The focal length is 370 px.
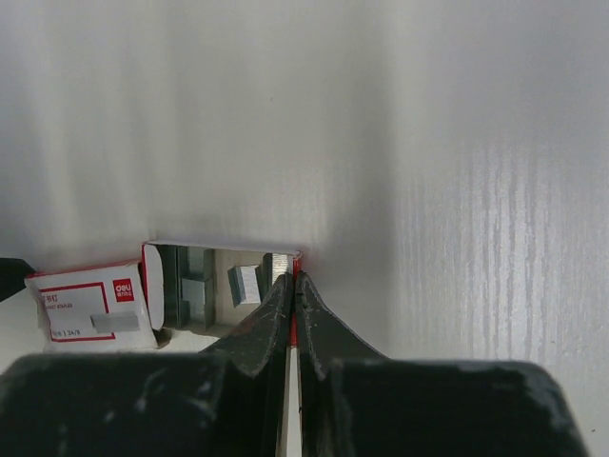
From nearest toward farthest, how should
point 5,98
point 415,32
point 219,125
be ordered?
point 415,32
point 219,125
point 5,98

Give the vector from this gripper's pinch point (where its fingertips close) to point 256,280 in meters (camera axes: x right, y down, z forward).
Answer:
(-0.016, 0.000, 0.002)

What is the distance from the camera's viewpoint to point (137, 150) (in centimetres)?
15.9

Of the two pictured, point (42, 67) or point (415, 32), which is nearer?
point (415, 32)

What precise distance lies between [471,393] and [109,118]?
6.81 inches

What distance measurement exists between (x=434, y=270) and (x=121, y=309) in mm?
132

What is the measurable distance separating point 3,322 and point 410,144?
0.732ft

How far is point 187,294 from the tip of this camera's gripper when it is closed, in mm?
47

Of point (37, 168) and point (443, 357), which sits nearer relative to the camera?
point (443, 357)

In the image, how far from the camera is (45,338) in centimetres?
17.9

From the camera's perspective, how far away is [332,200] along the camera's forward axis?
0.462ft

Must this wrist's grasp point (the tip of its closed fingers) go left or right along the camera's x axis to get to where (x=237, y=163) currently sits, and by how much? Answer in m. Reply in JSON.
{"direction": "left", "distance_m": 0.023}

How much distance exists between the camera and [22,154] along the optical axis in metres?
0.175

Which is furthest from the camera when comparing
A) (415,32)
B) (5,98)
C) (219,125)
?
(5,98)

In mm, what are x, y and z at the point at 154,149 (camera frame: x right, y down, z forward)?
(-63, -35, 156)

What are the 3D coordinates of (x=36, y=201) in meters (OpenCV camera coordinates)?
(-0.129, -0.015, 0.177)

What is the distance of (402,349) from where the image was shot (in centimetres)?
14.4

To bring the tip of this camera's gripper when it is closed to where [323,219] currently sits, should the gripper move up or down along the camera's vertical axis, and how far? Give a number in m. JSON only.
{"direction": "up", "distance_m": 0.025}

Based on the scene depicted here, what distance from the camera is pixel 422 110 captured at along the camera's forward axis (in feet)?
0.418

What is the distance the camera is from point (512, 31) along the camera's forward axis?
0.117 meters

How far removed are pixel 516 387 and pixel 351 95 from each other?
0.118 metres

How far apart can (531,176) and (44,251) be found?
21.4 cm

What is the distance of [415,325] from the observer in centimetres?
14.1

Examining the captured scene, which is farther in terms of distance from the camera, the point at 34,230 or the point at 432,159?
the point at 34,230

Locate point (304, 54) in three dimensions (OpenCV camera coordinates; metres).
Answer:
(0.000, -0.064, 0.135)

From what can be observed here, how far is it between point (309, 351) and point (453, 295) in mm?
79

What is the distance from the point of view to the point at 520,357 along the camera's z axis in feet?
0.436
